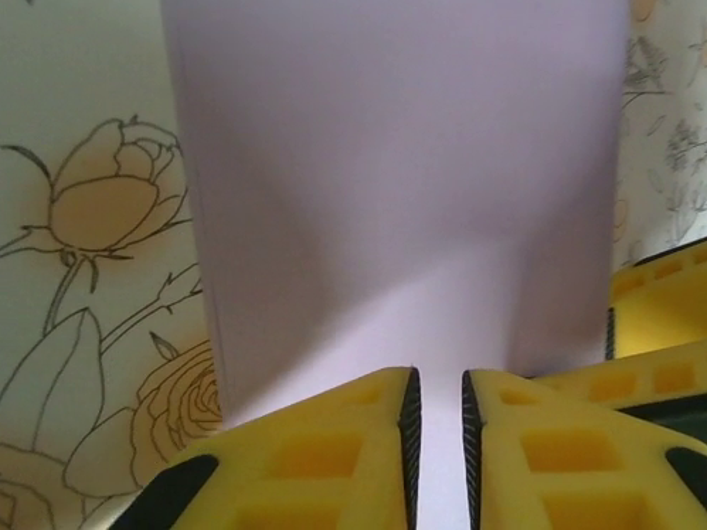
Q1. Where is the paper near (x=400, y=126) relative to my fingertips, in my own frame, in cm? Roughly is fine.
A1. Left: 1 centimeter; up: 4 centimeters; forward: 3 centimeters.

